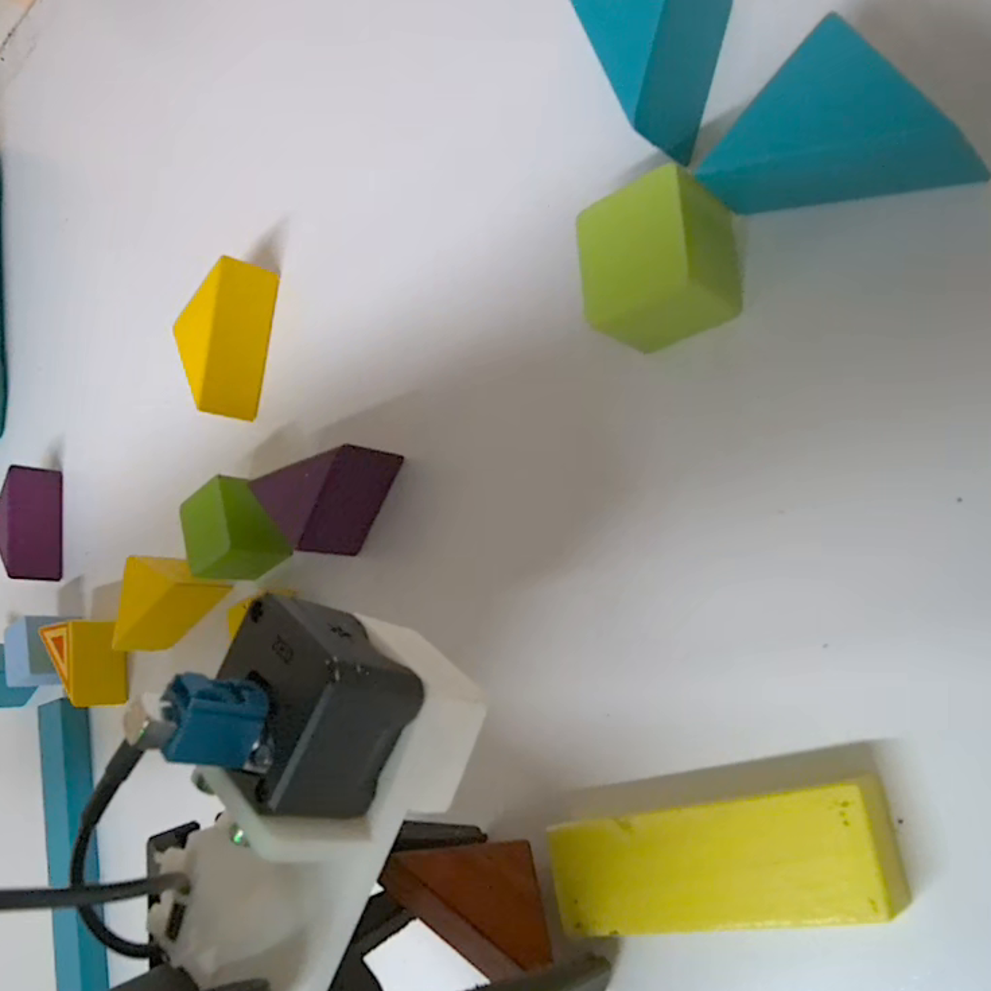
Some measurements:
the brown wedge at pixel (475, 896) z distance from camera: 0.26 m
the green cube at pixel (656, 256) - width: 0.04 m
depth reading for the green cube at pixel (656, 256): 0.22 m
